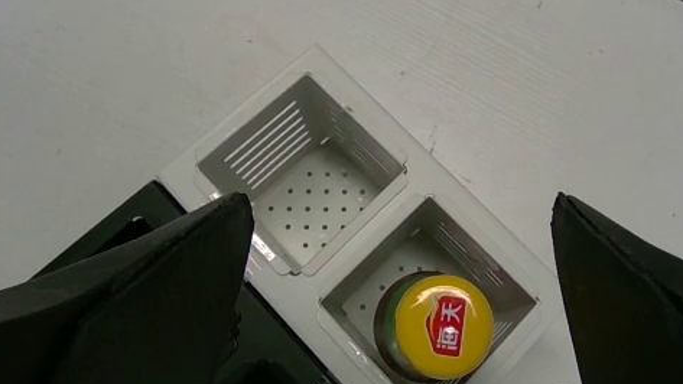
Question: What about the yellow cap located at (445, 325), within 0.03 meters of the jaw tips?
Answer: no

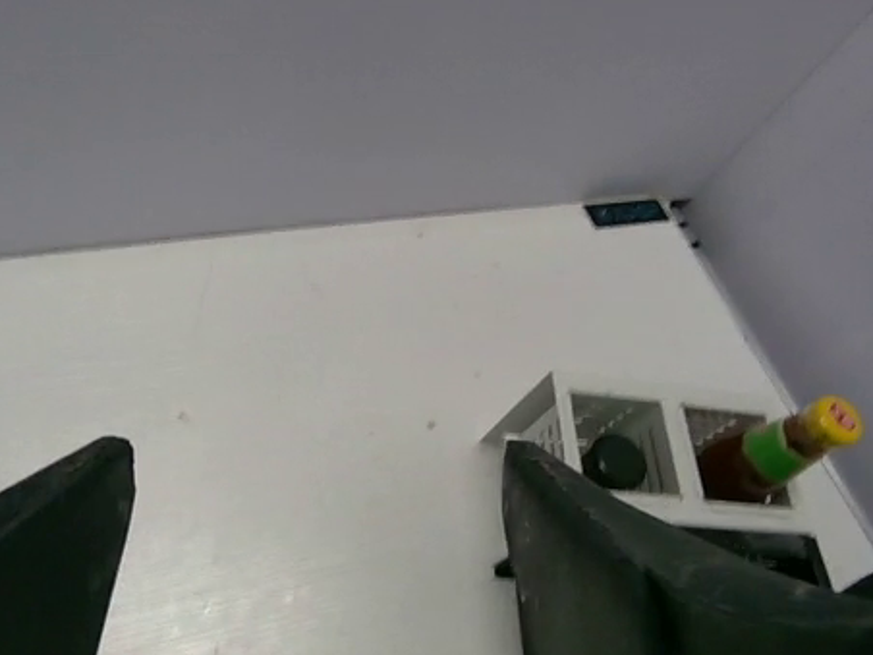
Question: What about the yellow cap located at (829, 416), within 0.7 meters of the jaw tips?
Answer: yes

